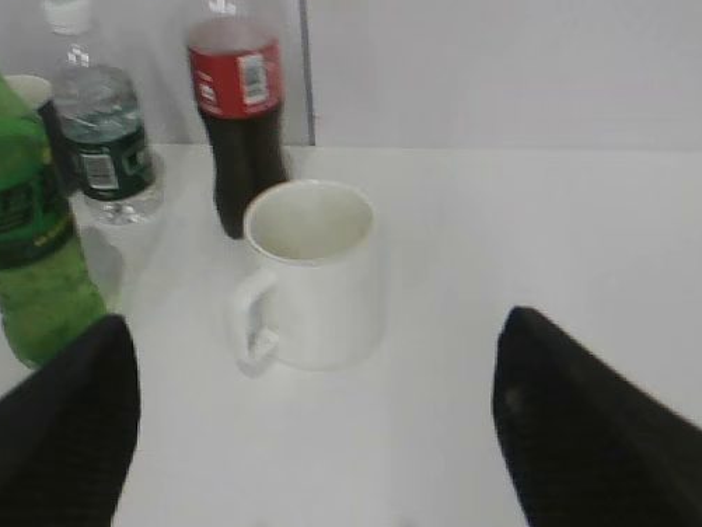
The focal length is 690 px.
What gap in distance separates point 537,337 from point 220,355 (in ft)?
1.066

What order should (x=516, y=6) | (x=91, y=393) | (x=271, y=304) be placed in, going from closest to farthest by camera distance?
(x=91, y=393) → (x=271, y=304) → (x=516, y=6)

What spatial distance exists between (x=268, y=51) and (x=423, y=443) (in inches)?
9.86

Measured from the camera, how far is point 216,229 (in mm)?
506

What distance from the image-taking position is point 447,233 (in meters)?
0.482

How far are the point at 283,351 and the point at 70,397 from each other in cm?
30.6

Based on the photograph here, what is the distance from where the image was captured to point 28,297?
37.5 cm

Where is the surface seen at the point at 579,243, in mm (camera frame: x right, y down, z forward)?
(153, -14, 470)

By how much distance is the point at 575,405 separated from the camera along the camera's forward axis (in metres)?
0.094

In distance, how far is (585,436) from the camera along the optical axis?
0.091m

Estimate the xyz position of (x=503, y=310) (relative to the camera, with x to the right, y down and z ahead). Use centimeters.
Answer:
(9.3, 2.8, 42.7)

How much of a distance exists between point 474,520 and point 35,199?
0.871ft

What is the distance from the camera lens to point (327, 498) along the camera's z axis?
0.343 meters

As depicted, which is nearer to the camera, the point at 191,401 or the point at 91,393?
the point at 91,393

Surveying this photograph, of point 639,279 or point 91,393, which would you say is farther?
point 639,279

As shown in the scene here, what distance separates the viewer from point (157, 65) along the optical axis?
0.566 meters

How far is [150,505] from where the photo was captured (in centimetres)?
34.2

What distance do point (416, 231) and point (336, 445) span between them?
17.7cm

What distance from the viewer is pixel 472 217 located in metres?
0.500

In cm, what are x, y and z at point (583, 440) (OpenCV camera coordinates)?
(3.0, 2.3, 9.2)

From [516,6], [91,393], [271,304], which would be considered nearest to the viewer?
[91,393]

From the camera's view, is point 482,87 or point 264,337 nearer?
point 264,337

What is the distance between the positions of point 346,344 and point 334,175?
0.687 ft
